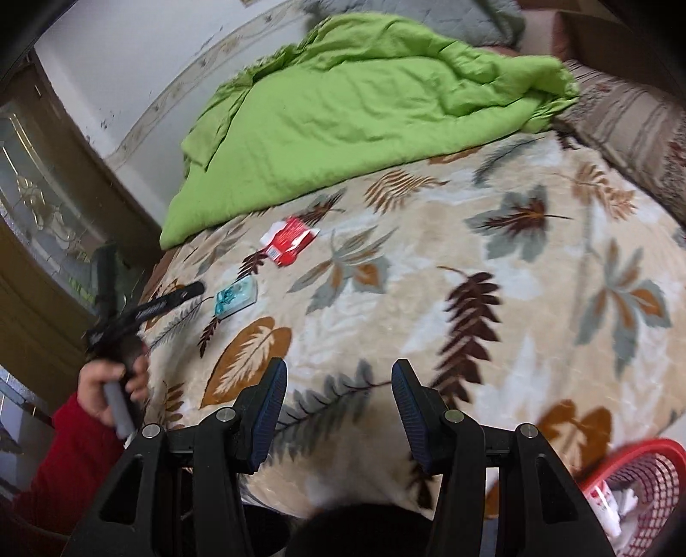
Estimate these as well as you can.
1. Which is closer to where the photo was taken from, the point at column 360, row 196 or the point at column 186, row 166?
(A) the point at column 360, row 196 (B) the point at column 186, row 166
A
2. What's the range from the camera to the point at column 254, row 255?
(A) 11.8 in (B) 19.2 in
B
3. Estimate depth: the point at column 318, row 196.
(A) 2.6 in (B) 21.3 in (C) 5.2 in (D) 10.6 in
B
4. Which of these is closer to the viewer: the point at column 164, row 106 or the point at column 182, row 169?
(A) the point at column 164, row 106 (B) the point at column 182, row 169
A
